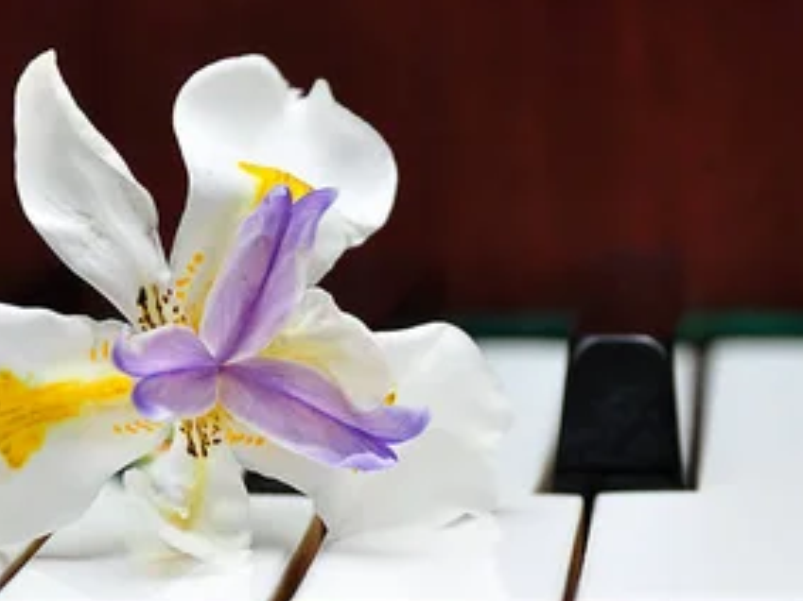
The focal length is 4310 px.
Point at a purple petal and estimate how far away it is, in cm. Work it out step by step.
Pixel: (316, 415)
Edge pixels: (222, 381), (407, 440)
Apparent size = sqrt((407 - 222)^2 + (440 - 381)^2) = 194 px
Real size: about 1.6 cm
Distance from the camera = focal length * real size / apparent size = 4310 * 1.6 / 194 = 35.5 cm
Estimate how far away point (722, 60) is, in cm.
43.9
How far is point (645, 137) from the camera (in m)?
0.442
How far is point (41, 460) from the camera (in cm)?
36.1
